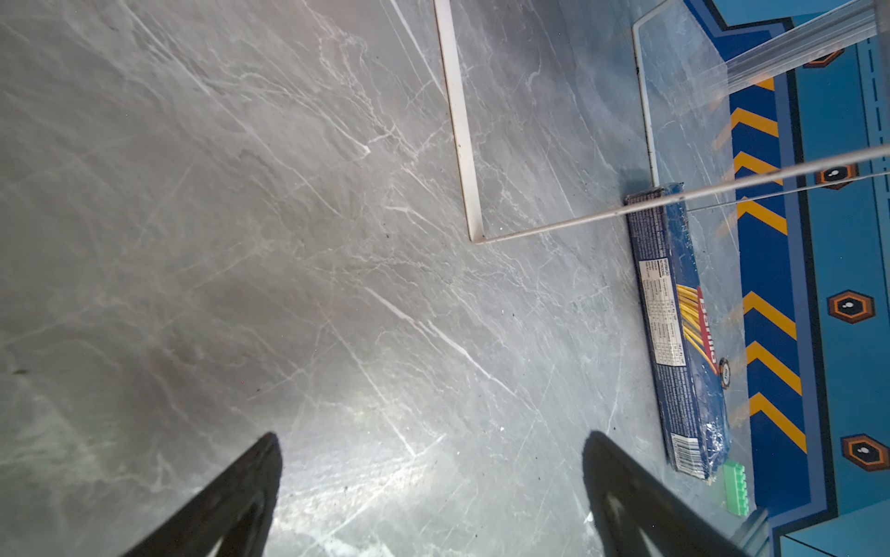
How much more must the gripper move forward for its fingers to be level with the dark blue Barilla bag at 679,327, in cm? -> 18.1 cm
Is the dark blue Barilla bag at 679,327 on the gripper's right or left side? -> Right
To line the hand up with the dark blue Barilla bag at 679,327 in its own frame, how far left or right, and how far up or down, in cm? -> Right 23.4 cm / down 9.0 cm
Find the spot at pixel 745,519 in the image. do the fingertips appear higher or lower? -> Higher
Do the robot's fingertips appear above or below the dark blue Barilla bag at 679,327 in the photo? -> Below
